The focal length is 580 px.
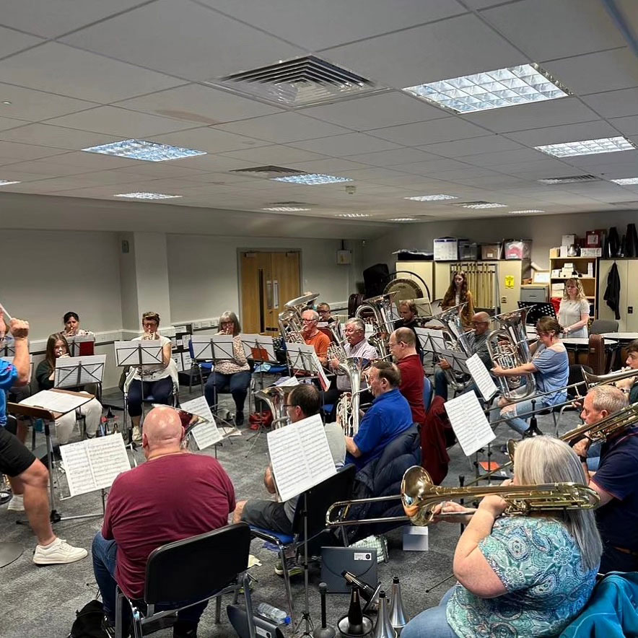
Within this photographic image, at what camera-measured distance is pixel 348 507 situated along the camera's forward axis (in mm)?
3229

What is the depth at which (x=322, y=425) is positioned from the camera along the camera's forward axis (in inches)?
118

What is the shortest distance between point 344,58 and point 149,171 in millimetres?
3155

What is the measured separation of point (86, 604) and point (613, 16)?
11.8 feet

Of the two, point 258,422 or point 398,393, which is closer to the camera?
point 398,393

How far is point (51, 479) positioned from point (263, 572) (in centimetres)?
196

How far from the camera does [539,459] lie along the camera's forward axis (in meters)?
2.00

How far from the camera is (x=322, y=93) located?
293 cm

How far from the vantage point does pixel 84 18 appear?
195 centimetres

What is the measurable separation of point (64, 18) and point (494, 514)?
87.2 inches

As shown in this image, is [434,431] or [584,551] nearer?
[584,551]

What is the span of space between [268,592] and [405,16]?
299cm

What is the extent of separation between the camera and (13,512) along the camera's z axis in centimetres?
445

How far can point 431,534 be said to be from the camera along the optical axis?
13.1ft

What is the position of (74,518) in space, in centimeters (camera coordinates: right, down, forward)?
(-181, 148, 431)

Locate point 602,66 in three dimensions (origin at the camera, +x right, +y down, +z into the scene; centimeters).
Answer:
(124, -110, 254)

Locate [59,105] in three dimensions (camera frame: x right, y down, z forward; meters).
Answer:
(-1.32, -1.09, 2.97)

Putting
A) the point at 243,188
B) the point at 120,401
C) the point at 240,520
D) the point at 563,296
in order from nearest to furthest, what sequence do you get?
the point at 240,520 → the point at 243,188 → the point at 120,401 → the point at 563,296

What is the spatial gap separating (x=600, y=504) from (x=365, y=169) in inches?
142

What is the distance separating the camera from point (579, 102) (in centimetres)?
315

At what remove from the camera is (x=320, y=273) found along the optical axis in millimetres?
13320

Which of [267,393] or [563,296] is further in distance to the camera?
[563,296]

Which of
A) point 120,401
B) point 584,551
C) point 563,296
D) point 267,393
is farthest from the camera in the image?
point 563,296
